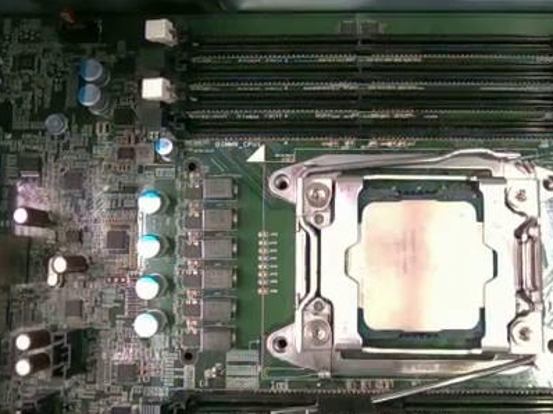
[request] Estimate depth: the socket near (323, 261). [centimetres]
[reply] Around 18.6cm
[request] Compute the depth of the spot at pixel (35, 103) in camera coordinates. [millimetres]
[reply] Around 205mm
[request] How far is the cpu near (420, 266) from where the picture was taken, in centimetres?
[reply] Around 18.0cm
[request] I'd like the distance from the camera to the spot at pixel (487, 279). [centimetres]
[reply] Around 18.0cm
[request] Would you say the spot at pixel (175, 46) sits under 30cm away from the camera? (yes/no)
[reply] Yes
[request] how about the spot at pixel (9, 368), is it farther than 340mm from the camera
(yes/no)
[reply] No
